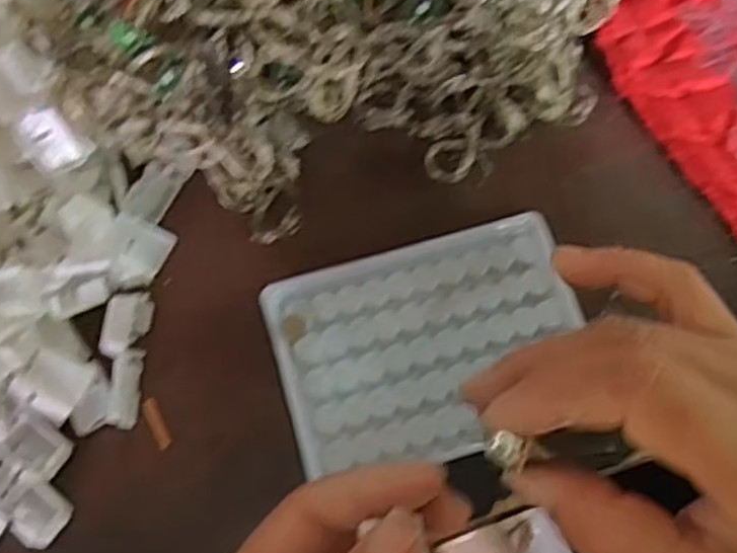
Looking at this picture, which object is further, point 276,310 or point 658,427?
point 276,310

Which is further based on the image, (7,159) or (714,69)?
(714,69)

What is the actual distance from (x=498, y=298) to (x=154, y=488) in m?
0.169

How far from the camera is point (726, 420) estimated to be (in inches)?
7.27

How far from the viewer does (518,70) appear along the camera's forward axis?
0.339 m

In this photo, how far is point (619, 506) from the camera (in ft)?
0.693

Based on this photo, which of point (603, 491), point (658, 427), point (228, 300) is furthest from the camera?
point (228, 300)

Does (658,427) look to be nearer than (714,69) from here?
Yes

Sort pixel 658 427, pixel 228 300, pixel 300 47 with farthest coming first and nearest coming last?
pixel 228 300
pixel 300 47
pixel 658 427

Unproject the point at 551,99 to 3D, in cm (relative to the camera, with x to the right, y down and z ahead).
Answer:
(8.3, -8.0, 35.6)

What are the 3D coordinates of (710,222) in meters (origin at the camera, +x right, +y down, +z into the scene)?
(0.159, -0.025, 0.365)

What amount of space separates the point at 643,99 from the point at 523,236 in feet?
0.319

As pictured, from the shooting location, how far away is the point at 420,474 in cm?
23.7

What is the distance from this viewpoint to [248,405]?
34.4 centimetres

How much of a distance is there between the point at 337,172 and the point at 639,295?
17.2 centimetres

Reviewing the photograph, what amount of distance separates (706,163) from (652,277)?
0.154 m

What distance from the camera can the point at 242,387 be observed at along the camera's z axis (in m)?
0.347

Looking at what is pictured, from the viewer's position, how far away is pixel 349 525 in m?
0.239

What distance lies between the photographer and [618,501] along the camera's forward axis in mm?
211

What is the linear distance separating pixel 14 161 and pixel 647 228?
28.7 centimetres

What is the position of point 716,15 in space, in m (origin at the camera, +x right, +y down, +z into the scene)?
(0.175, -0.132, 0.395)

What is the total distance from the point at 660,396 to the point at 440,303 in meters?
0.166

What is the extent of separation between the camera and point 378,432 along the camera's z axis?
32.9 cm
